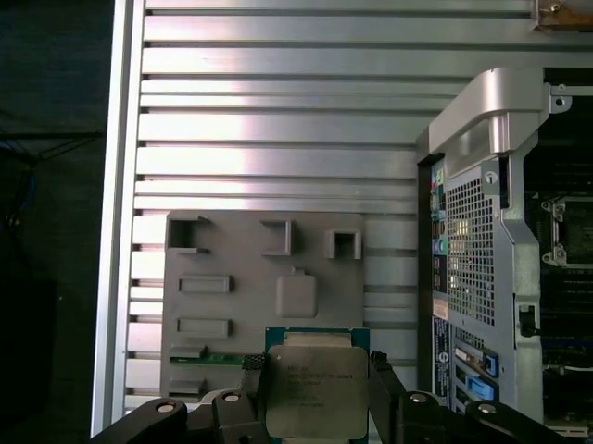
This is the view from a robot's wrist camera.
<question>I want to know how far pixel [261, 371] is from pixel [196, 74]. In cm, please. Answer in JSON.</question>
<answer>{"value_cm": 38.4}</answer>
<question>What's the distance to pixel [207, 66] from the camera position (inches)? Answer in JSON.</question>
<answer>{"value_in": 16.8}</answer>
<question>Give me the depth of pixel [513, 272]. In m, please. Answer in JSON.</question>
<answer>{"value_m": 0.234}</answer>
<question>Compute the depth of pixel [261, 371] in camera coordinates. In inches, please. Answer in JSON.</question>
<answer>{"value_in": 5.5}</answer>
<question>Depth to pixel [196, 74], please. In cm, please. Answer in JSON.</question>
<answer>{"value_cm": 42.8}</answer>
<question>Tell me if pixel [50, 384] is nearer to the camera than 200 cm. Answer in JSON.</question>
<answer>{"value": true}</answer>
